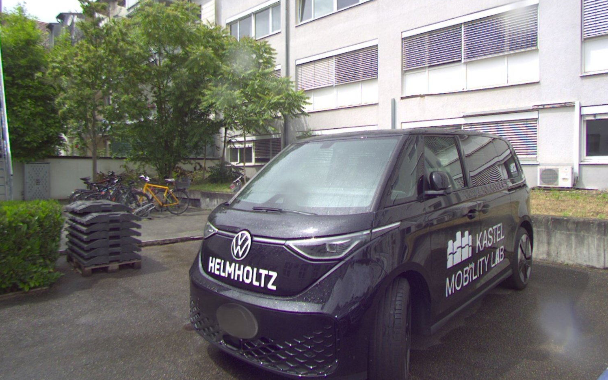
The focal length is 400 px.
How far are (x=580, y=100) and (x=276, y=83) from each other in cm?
931

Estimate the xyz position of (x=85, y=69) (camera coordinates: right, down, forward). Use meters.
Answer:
(-6.57, -3.49, 11.82)

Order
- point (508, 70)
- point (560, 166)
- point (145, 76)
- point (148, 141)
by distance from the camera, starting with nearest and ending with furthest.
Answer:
1. point (560, 166)
2. point (508, 70)
3. point (145, 76)
4. point (148, 141)

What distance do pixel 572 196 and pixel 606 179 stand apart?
2006mm

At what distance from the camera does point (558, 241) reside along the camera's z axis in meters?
6.27

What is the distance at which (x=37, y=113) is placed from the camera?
1572 cm

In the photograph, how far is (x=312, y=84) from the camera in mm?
17003

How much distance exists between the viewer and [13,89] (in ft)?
49.6

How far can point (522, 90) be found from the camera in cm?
1138

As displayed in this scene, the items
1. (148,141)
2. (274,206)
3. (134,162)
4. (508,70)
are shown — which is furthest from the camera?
(134,162)

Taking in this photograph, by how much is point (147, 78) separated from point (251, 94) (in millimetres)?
3696

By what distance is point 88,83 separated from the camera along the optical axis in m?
12.9

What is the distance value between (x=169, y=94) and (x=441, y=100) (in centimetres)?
934

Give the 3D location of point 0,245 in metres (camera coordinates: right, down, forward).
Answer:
(-3.54, 0.62, 4.67)

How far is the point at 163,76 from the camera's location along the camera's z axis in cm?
1437

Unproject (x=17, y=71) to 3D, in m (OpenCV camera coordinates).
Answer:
(-11.17, -4.45, 15.29)

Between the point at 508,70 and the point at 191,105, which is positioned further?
the point at 191,105

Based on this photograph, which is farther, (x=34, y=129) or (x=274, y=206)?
(x=34, y=129)

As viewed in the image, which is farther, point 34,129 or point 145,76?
point 34,129

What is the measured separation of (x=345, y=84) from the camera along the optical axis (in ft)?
52.2

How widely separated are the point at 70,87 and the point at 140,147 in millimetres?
3238

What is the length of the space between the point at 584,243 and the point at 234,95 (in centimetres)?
991

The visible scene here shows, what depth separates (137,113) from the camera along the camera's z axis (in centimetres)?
1327
